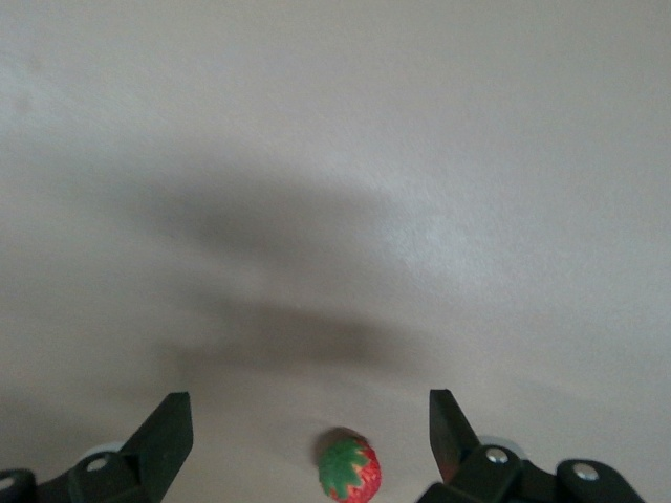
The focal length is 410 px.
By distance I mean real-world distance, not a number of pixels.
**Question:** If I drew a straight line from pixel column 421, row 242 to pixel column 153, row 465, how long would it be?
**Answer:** Looks like 14.9 centimeters.

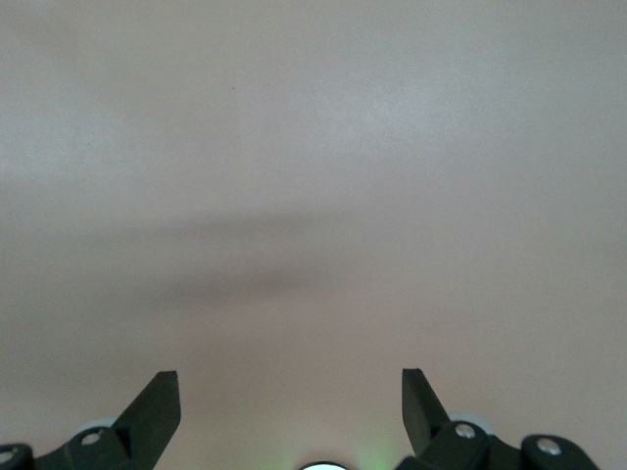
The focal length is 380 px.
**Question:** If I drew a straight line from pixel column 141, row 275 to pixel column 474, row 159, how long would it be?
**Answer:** Looks like 57.2 centimeters.

